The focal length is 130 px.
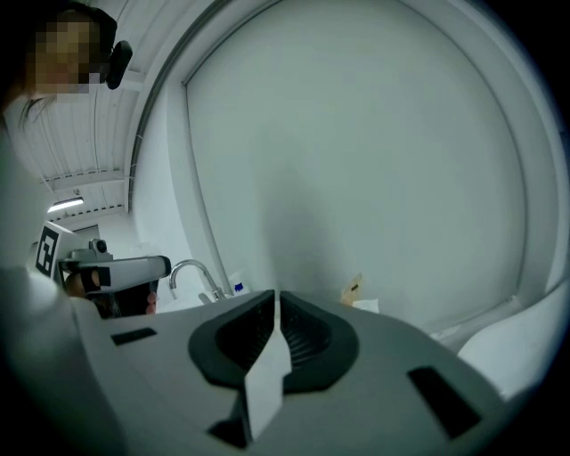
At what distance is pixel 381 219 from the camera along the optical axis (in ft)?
1.130

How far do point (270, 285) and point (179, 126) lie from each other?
1.159 m

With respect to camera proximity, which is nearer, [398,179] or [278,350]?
[278,350]

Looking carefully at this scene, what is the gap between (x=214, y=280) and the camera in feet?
2.279

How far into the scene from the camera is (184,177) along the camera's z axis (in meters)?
0.674

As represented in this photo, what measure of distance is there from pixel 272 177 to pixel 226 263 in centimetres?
54.6

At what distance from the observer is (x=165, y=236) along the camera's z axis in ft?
2.744

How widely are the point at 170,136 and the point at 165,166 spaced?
0.661 feet

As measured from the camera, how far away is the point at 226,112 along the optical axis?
528 mm

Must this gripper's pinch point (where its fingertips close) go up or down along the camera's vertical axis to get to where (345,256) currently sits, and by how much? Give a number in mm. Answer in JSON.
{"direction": "down", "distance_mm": 44}

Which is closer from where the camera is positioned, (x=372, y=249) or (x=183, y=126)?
(x=372, y=249)

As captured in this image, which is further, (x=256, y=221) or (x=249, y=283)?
(x=249, y=283)

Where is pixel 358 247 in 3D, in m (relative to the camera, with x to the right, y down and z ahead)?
(0.238, 0.065, 0.391)

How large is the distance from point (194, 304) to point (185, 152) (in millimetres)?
905

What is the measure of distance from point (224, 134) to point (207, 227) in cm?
52.3

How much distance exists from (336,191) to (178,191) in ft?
2.603

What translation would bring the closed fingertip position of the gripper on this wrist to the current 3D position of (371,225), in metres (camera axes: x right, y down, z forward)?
(0.273, -0.056, 0.255)

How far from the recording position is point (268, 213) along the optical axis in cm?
52.6

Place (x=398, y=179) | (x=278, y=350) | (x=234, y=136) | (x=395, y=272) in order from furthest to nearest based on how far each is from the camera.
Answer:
1. (x=234, y=136)
2. (x=395, y=272)
3. (x=398, y=179)
4. (x=278, y=350)

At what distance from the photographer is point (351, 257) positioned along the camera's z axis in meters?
0.408

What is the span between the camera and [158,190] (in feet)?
2.487

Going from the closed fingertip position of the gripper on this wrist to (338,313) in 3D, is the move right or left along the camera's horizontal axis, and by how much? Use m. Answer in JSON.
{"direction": "right", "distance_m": 0.040}

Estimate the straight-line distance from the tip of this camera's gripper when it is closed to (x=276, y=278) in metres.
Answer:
0.500

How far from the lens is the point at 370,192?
345 mm

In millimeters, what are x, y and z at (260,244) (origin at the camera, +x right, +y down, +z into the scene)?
(-98, 77, 578)

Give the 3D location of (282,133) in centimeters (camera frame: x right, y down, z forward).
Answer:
(-0.1, -33.7, 42.8)

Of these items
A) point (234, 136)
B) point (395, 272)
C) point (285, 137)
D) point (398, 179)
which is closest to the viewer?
point (398, 179)
